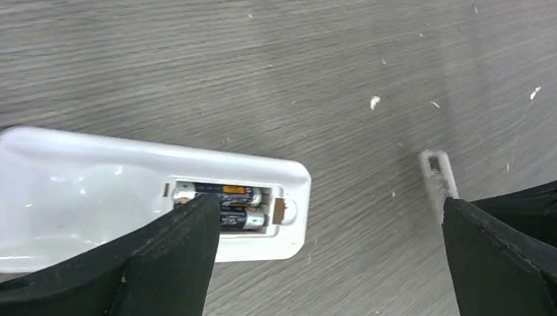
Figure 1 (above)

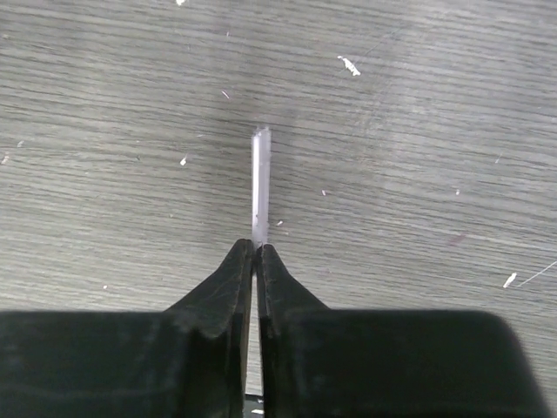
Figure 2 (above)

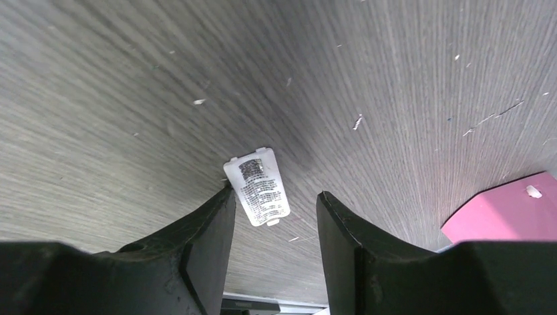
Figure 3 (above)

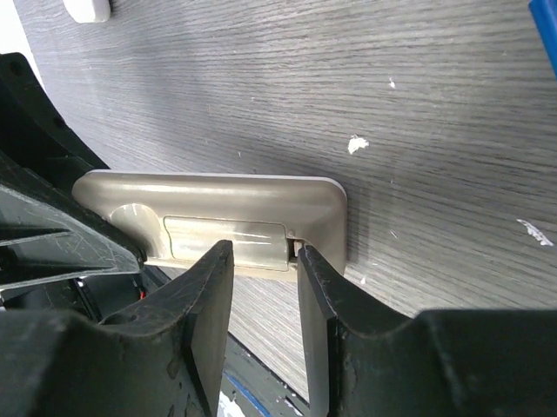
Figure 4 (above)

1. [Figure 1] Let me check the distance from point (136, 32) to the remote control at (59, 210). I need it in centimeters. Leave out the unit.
7.8
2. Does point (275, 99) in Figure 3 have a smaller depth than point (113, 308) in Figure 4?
yes
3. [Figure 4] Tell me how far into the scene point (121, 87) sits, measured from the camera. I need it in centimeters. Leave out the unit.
31.0
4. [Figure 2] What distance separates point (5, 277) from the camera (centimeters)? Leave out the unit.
18.0
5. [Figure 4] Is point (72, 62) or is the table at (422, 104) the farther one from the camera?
point (72, 62)
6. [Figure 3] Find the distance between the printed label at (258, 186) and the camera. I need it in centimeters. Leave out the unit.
15.0
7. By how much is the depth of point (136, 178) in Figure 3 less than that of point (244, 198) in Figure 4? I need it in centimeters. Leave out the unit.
3.3
